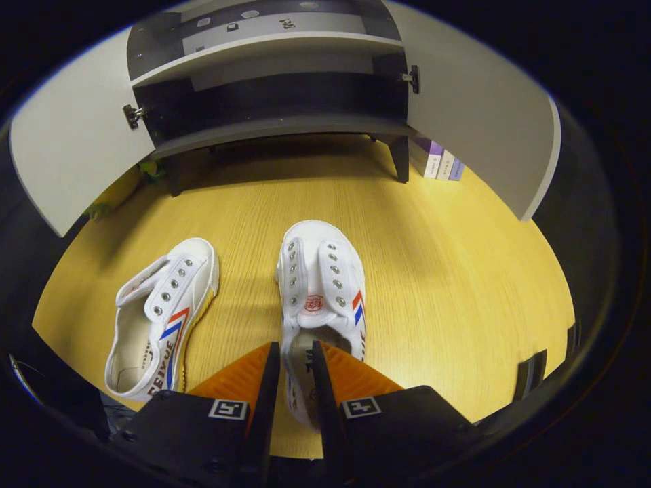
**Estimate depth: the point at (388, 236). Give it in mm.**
About 290mm

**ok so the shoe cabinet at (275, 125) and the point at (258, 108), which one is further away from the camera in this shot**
The point at (258, 108)

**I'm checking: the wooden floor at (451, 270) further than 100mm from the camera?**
Yes

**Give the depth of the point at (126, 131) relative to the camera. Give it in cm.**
About 19.4cm

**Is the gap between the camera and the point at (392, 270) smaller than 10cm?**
No

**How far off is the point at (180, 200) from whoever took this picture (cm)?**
About 37.0cm

